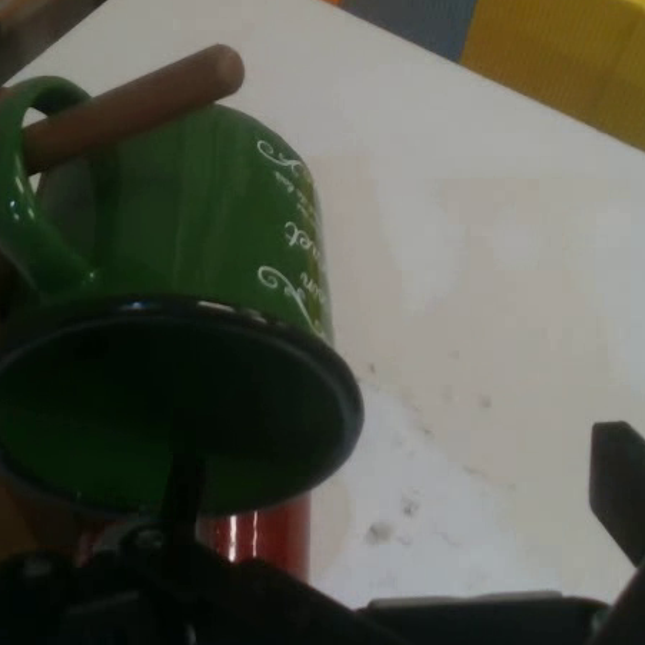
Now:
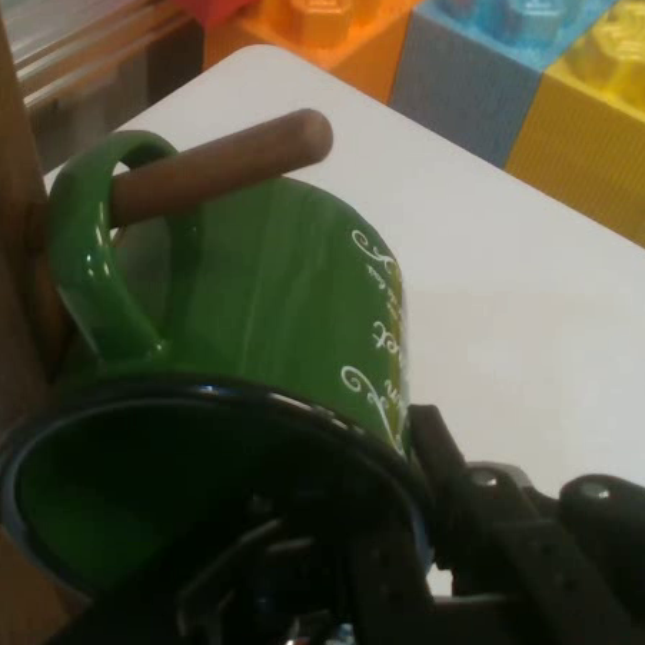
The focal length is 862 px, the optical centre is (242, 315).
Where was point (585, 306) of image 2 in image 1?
[523, 189]
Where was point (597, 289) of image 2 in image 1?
[535, 171]
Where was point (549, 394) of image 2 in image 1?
[486, 280]
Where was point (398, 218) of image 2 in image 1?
[335, 117]
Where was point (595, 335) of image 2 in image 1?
[533, 217]
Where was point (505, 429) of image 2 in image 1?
[442, 320]
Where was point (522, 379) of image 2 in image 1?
[460, 269]
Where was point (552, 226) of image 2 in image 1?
[491, 110]
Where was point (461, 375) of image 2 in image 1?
[399, 271]
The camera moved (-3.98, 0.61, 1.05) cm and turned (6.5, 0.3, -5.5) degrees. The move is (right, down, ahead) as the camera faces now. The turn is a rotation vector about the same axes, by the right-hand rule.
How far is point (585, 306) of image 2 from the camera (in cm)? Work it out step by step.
In image 1: (523, 189)
Lens distortion: small
With the camera's turn undone = (523, 189) rotated by (-6.5, -0.3, 5.5) degrees = (522, 315)
Shift in x = 522 - 585 = -63 px
Pixels from centre = 522 - 242 = 280 px
Depth = (focal length · move right - pixels from centre · move ahead) / shift = (862 · (-3.98) - 280 · 1.05) / (-63) = (-3430.76 - 294) / (-63) = -3724.76 / (-63) = 59.1 cm
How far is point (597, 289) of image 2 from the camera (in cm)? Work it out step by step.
In image 1: (535, 171)
Lens distortion: small
With the camera's turn undone = (535, 171) rotated by (-6.5, -0.3, 5.5) degrees = (535, 298)
Shift in x = 535 - 597 = -62 px
Pixels from centre = 535 - 242 = 293 px
Depth = (focal length · move right - pixels from centre · move ahead) / shift = (862 · (-3.98) - 293 · 1.05) / (-62) = (-3430.76 - 307.65) / (-62) = -3738.41 / (-62) = 60.3 cm
